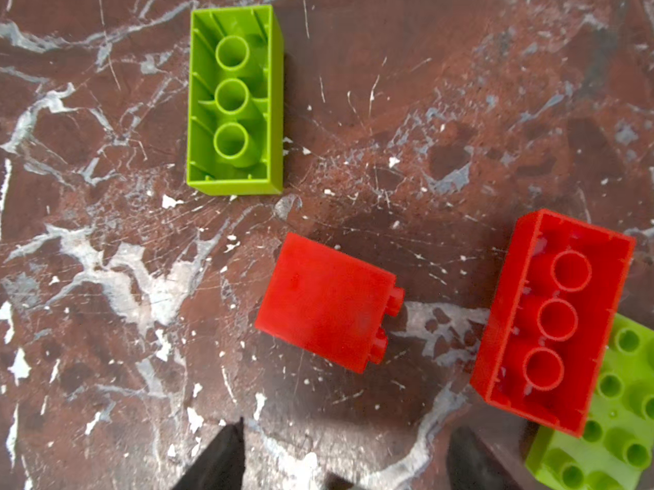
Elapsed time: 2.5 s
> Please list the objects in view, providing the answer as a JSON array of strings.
["red toy brick", "red toy brick", "green toy brick", "green toy brick", "dark gripper fingers"]
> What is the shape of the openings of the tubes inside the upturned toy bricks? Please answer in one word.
Circular
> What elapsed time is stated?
2.5 seconds
> Depth of the small red brick @ (327, 301) from the viewer? A rough figure will do. Reply in plain English.
The small red brick @ (327, 301) is at a depth of 4 inches.
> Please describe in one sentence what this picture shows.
The picture shows two red and two green plastic toy bricks lying on a worn reddish-brown surface with pale marks, with dark gripper fingers visible at the bottom edge.
> Tell me how far into the scene the longer red brick @ (555, 323) sits, measured from the camera. A rough figure will do. Reply in plain English.
Looking through the camera, the longer red brick @ (555, 323) is about 5 inches away.
